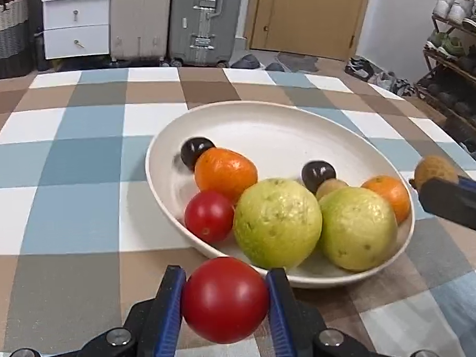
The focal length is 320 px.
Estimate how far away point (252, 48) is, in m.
2.058
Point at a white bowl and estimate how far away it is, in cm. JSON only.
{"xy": [287, 131], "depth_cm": 29.8}
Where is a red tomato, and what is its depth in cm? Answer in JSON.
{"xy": [225, 307], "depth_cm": 10.2}
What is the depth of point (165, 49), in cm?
148.4
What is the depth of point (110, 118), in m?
0.294
